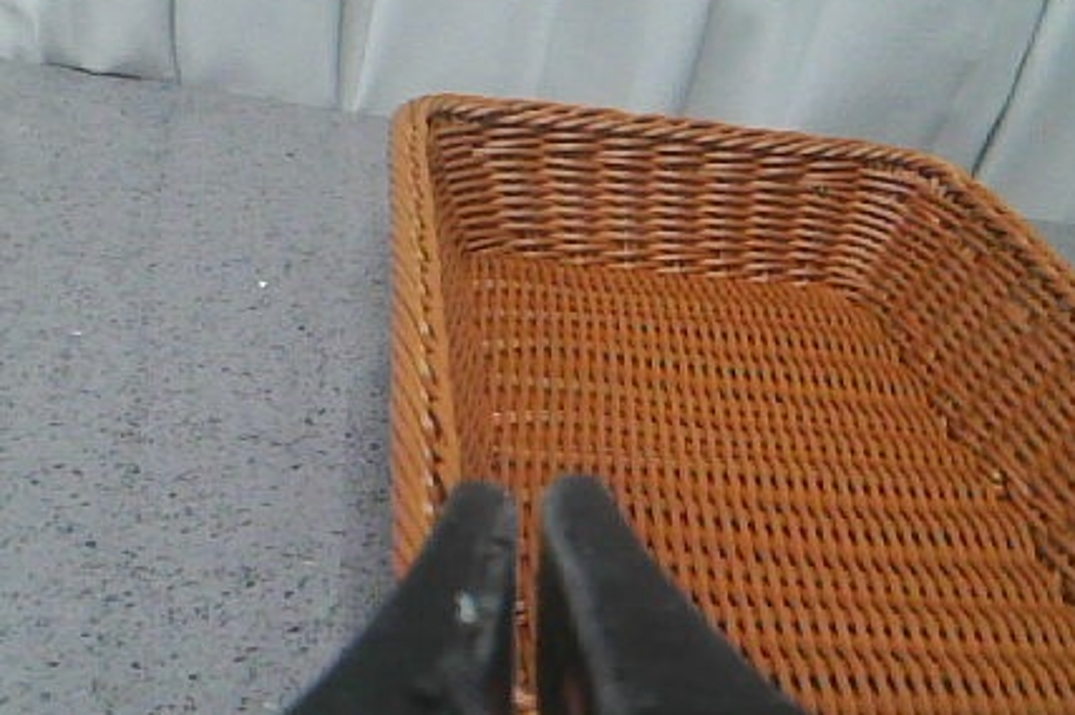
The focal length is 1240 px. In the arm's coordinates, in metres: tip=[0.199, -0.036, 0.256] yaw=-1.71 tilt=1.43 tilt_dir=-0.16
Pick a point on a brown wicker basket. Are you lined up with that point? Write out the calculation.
Brown wicker basket: at (930, 482)
Where the gripper would land, going straight down: below the picture
Error right in the picture ≈ 0.168 m
Error up in the picture ≈ 0.237 m
Picture right, in the arm's axes = (cos(yaw), sin(yaw)) = (cos(-1.71), sin(-1.71)) = (-0.139, -0.990)
Picture up, in the arm's axes = (-sin(yaw), cos(yaw)) = (0.990, -0.139)
Move = error right * picture right + error up * picture up = 0.168 * (-0.139, -0.990) + 0.237 * (0.990, -0.139) = (0.211, -0.199) m
Target = tip + move = (0.199, -0.036) + (0.211, -0.199) = (0.410, -0.235) m
Distance to move = sqrt(0.211^2 + (-0.199)^2) = 0.290 m
Lined up (within 0.02 m)? 0.290 >= 0.02, so no
